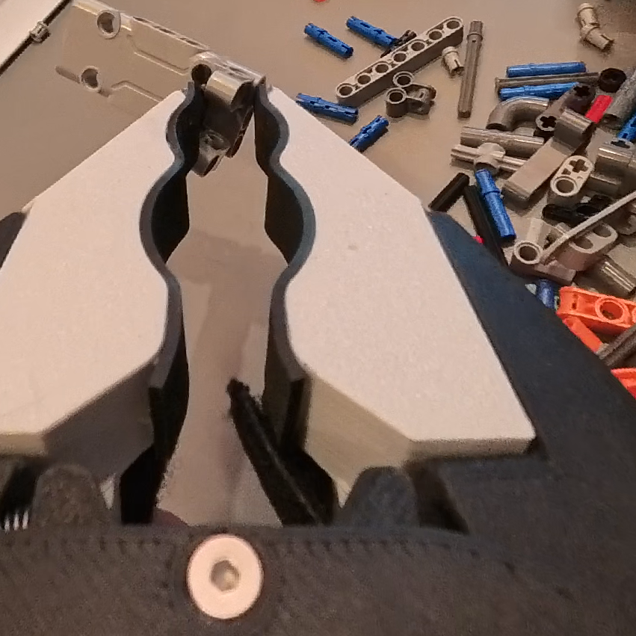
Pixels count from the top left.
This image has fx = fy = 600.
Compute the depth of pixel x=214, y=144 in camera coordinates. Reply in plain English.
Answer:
I'd estimate 138 millimetres.
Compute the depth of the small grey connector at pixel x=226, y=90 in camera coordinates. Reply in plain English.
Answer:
I'd estimate 127 millimetres.
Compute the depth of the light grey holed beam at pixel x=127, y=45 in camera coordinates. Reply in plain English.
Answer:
I'd estimate 139 millimetres.
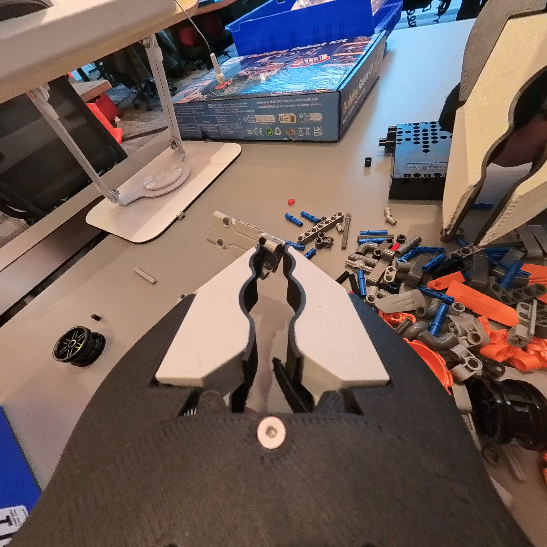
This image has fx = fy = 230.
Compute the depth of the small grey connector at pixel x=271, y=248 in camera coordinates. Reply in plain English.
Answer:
I'd estimate 139 millimetres.
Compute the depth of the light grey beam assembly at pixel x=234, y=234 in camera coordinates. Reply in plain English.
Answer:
I'd estimate 159 millimetres.
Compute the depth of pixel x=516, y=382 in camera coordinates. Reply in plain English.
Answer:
I'd estimate 116 millimetres.
